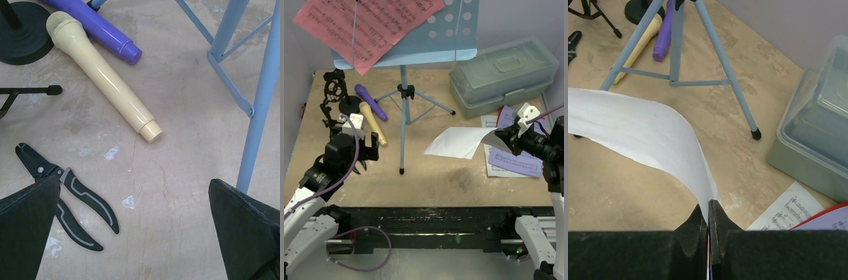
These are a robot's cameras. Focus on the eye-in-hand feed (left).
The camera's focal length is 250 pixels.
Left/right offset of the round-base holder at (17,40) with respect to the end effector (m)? It comes to 0.186 meters left.
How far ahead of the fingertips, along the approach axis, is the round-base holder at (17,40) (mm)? 283 millimeters.
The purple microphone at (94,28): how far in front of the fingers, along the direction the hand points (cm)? The purple microphone at (94,28) is 29.1 centimeters ahead.
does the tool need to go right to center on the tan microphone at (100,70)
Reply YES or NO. NO
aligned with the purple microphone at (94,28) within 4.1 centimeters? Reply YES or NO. NO
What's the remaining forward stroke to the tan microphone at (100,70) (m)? Around 0.220 meters forward.
